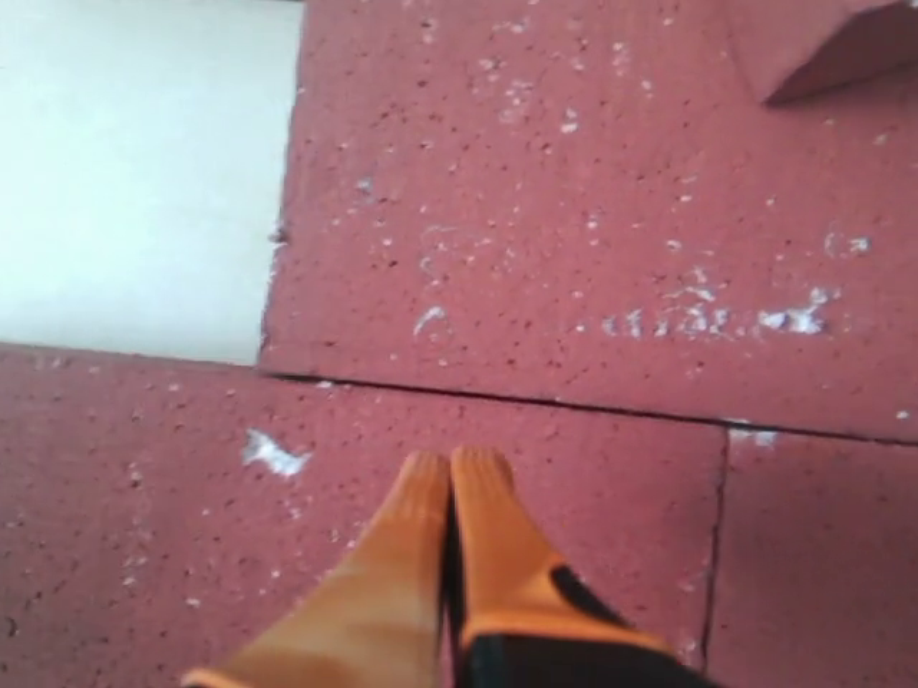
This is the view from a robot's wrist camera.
My fingers vs the second-row brick @ (574, 188): how far apart, left to right?
[A] 33 mm to the left [B] 33 mm to the right
Answer:
B
How far from the camera would you say the second-row brick @ (574, 188) is?
[A] 188 mm [B] 325 mm
Answer:
A
how far is the third-row brick @ (174, 545) in front of gripper along the direction its pointing
[A] 248 mm [B] 147 mm [C] 88 mm [D] 52 mm
Answer:
D
Where does the third-row brick @ (174, 545) sit, left or right, with respect to the gripper?
[A] left [B] right
Answer:
A
Robot, how far up or down in your own frame do you need to shift to line up with the second-row brick @ (574, 188)?
[A] 38 mm down [B] 38 mm up
Answer:
B
